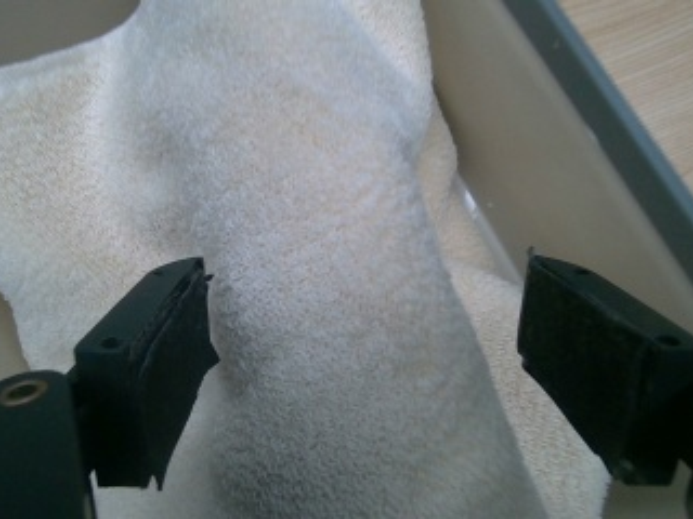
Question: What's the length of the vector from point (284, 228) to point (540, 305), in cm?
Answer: 5.2

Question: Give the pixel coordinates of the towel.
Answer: (334, 284)

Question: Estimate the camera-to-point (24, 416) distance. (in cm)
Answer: 5.5

